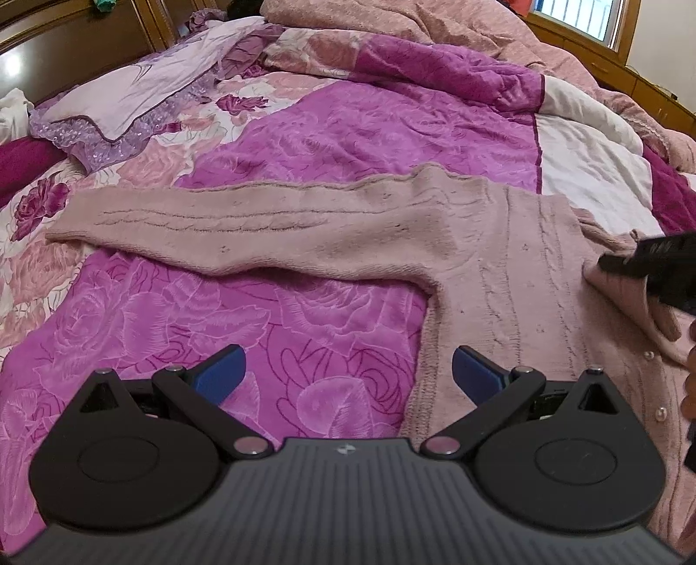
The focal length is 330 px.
1. Find the distance between the cardigan located at (513, 278) and the camera.
About 259 millimeters
2. How much distance separates the camera from point (410, 97)?
About 557 millimeters
3. Estimate the real-world distance between the cardigan located at (513, 278) and the sleeve located at (226, 221).
About 258 millimeters
4. Work out which of point (319, 94) and the sleeve located at (226, 221) is closer to the camera.
The sleeve located at (226, 221)
5. How far is point (185, 419) located from point (247, 29)?
About 823 millimeters
6. Find the depth of point (432, 393).
About 183 millimeters
